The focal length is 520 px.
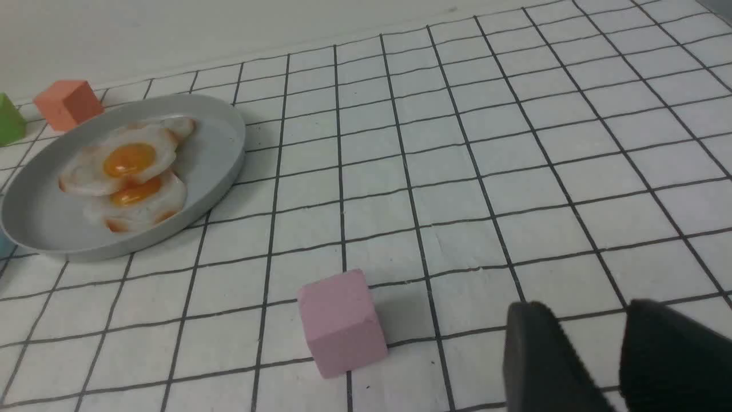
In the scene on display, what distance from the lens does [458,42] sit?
1.634 feet

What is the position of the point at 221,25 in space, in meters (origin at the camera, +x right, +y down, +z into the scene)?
(-0.161, -0.195, 0.536)

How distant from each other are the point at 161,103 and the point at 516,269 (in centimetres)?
35.1

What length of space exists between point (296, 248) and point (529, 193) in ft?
0.504

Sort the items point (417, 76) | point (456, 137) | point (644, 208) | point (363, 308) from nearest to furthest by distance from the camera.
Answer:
point (363, 308) < point (644, 208) < point (456, 137) < point (417, 76)

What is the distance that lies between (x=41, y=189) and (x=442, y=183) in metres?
0.320

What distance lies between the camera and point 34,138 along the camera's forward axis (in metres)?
0.498

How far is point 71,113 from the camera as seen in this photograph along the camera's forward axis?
1.564 ft

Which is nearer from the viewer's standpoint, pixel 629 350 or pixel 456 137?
pixel 629 350

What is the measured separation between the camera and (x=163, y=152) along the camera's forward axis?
1.328ft

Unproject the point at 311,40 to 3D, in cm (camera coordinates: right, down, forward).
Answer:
(-6.9, -18.5, 55.1)

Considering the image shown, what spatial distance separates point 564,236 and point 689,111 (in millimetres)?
153

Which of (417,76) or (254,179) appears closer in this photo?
(254,179)

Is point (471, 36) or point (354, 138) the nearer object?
point (354, 138)

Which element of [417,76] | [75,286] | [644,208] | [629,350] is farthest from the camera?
[417,76]

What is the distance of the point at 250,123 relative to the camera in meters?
0.453

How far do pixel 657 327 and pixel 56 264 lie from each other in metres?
0.379

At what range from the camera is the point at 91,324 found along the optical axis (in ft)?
1.027

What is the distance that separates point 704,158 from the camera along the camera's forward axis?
13.00 inches

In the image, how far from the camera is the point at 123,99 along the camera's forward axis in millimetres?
525

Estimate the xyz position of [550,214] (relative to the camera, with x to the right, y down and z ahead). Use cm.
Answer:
(10.6, -0.1, 31.7)

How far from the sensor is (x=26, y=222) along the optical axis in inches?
15.13

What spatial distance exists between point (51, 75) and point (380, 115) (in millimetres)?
382
